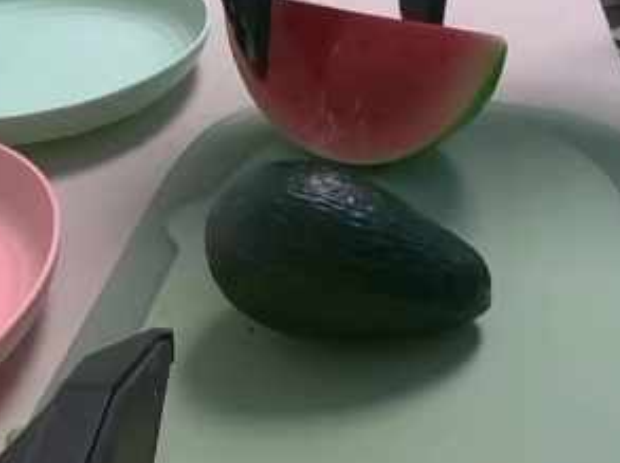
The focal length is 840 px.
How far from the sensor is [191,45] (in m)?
0.41

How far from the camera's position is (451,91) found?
321 millimetres

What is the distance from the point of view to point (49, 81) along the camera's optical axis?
421 millimetres

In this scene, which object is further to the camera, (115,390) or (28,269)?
(28,269)

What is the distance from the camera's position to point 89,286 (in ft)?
0.98

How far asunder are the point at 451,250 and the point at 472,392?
0.04 meters

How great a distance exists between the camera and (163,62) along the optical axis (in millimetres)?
432

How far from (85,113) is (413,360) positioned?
0.19 meters

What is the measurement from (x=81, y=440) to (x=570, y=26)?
1.395 feet

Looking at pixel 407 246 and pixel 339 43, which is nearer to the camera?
pixel 407 246

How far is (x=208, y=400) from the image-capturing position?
0.25 meters

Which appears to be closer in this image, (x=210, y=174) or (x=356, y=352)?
(x=356, y=352)

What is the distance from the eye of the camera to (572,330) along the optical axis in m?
0.26

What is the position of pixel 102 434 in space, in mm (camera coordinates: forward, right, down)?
(93, -23, 23)

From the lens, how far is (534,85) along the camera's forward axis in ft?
1.33

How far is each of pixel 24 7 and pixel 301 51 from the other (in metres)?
0.24

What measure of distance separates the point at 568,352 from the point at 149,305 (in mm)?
139

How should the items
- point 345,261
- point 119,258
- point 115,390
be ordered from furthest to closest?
point 119,258 → point 345,261 → point 115,390

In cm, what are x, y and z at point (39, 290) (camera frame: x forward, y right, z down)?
(26.4, -8.4, 1.9)

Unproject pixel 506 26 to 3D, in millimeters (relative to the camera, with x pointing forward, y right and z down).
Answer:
(463, 107, -110)

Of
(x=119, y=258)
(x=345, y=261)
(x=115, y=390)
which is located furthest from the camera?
(x=119, y=258)

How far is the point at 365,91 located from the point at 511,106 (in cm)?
9.9

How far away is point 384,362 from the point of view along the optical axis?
0.846 ft
